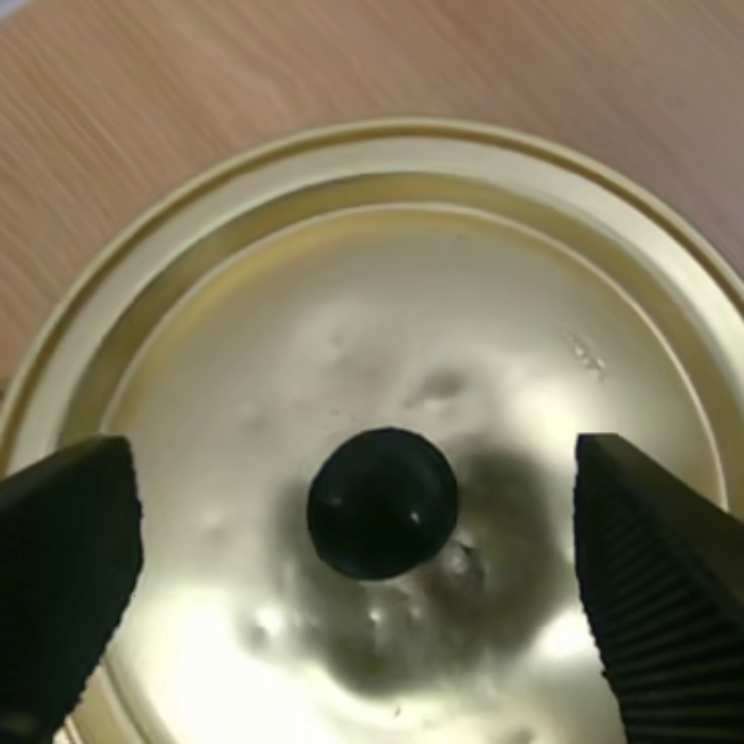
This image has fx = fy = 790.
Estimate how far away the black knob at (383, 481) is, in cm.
13.2
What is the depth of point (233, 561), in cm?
13.8
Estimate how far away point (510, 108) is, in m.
0.238
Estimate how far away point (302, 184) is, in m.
0.157
